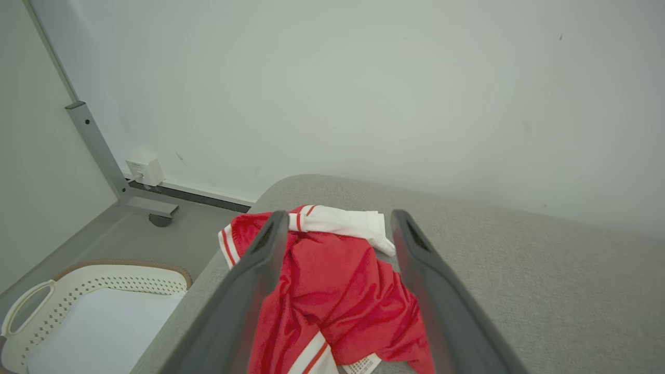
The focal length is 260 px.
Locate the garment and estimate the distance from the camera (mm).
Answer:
[332,295], 234 mm

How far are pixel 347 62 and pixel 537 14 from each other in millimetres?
331

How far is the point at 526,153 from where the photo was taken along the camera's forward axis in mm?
530

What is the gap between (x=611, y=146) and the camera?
481 mm

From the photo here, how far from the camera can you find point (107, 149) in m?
0.726

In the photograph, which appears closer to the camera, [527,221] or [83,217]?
[527,221]

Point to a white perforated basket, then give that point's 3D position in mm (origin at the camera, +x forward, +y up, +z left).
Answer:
(103,282), at (549, -227, 504)

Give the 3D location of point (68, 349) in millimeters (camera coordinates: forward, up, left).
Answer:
(457, -325, 503)

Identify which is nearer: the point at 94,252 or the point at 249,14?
the point at 249,14

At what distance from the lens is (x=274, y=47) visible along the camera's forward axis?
543 millimetres

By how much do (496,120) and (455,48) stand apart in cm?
16.7

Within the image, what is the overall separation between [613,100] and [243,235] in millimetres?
664

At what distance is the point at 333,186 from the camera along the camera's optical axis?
450mm

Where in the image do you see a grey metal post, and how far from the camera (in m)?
(98, 150), 0.704 m

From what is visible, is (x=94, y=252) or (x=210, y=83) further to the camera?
(x=94, y=252)

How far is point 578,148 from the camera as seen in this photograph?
1.637 feet

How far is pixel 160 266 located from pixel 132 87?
20.16 inches

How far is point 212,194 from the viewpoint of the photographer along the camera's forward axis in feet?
2.809

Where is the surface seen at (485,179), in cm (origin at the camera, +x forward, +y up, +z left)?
(58.6, 0.1, -35.5)

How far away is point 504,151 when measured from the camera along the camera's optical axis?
0.539 m
